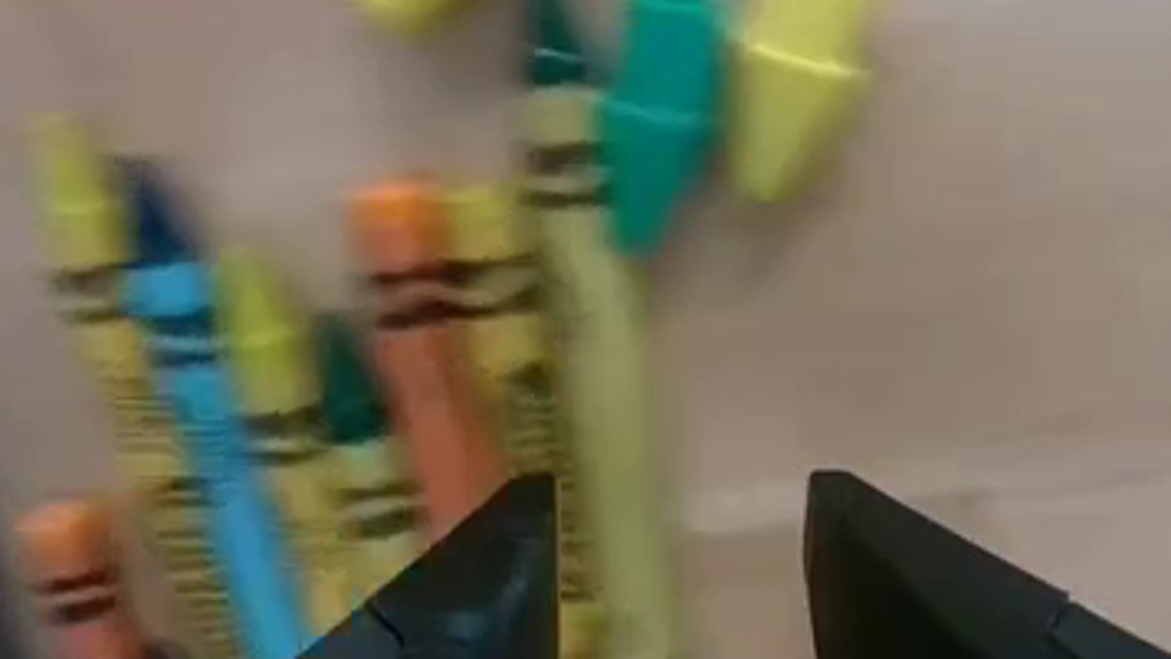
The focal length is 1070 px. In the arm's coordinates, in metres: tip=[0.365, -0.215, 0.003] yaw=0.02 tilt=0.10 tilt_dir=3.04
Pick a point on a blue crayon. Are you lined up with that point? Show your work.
Blue crayon: at (168, 286)
Where the gripper would land: (693, 478)
Offset right in the picture ≈ -0.058 m
Offset up in the picture ≈ 0.022 m
Picture right, in the arm's axes = (cos(yaw), sin(yaw)) = (cos(0.02), sin(0.02)) = (1.000, 0.020)
Picture up, in the arm's axes = (-sin(yaw), cos(yaw)) = (-0.020, 1.000)
Move = offset right × picture right + offset up × picture up = -0.058 × (1.000, 0.020) + 0.022 × (-0.020, 1.000) = (-0.058, 0.021) m
Target = tip + move = (0.365, -0.215) + (-0.058, 0.021) = (0.307, -0.194) m
Length of the move = √((-0.058)² + 0.021²) = 0.062 m
Lined up (within 0.02 m)? 0.062 ≥ 0.02, so no
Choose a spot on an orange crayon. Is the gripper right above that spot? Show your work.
Orange crayon: at (401, 237)
Where the gripper would land: (693, 478)
Offset right in the picture ≈ -0.030 m
Offset up in the picture ≈ 0.029 m
Picture right, in the arm's axes = (cos(yaw), sin(yaw)) = (cos(0.02), sin(0.02)) = (1.000, 0.020)
Picture up, in the arm's axes = (-sin(yaw), cos(yaw)) = (-0.020, 1.000)
Move = offset right × picture right + offset up × picture up = -0.030 × (1.000, 0.020) + 0.029 × (-0.020, 1.000) = (-0.031, 0.028) m
Target = tip + move = (0.365, -0.215) + (-0.031, 0.028) = (0.334, -0.187) m
Length of the move = √((-0.031)² + 0.028²) = 0.042 m
Lined up (within 0.02 m)? 0.042 ≥ 0.02, so no
